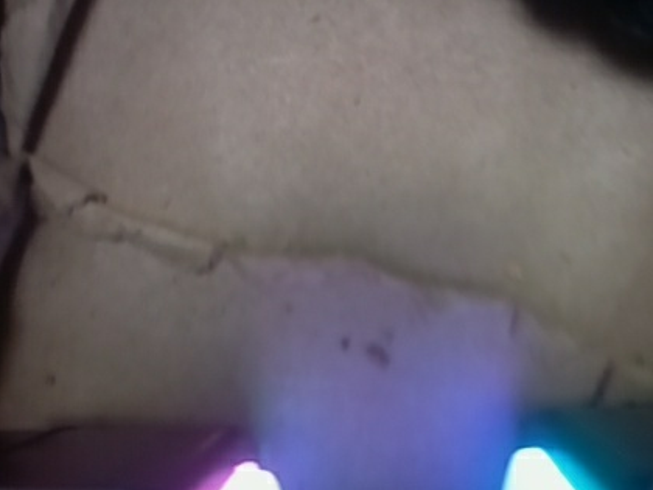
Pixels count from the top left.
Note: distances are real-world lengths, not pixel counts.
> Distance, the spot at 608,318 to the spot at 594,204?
~1.3 centimeters
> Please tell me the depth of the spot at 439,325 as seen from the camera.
Approximately 5.6 centimeters.
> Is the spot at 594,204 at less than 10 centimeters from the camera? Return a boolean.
true
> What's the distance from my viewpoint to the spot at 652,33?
The camera is 5.5 centimeters from the spot at 652,33.
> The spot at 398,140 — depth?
5.7 centimeters.
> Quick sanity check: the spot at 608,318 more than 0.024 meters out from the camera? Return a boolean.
true
